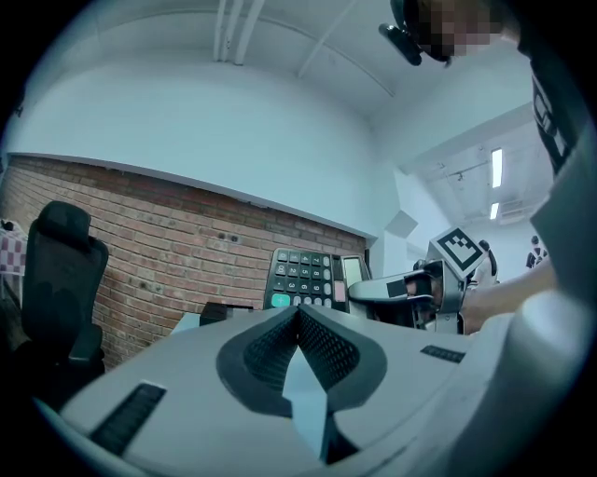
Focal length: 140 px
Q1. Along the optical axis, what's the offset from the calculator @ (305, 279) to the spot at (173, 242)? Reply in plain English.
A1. Subtracting the depth of the calculator @ (305, 279) from that of the spot at (173, 242) gives 15.4 inches.

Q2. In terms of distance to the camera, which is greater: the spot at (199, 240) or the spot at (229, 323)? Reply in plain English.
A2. For the spot at (199, 240) versus the spot at (229, 323), the deeper object is the spot at (199, 240).

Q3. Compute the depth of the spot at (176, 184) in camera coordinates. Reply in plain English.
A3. The spot at (176, 184) appears at a camera distance of 24.4 inches.

